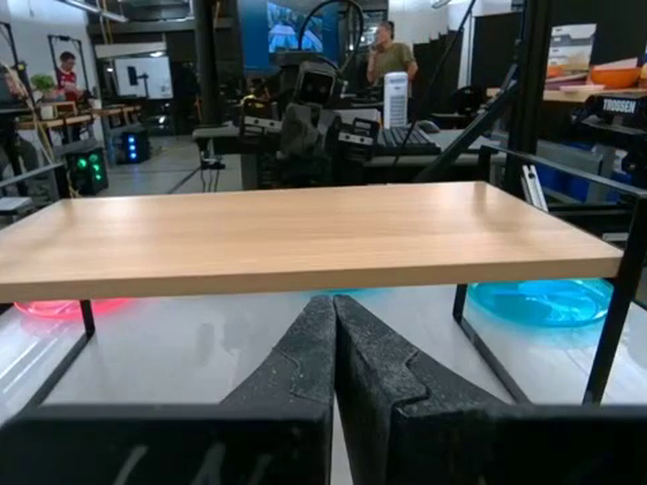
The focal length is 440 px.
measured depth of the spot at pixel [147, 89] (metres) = 4.325
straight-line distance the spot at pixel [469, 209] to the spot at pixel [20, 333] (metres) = 0.477
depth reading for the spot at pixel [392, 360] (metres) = 0.072
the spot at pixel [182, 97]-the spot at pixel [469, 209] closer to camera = spot at pixel [469, 209]
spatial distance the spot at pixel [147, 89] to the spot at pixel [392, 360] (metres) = 4.882
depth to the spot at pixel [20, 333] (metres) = 0.456
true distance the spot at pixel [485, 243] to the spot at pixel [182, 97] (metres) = 4.673
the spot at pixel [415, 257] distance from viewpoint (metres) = 0.252
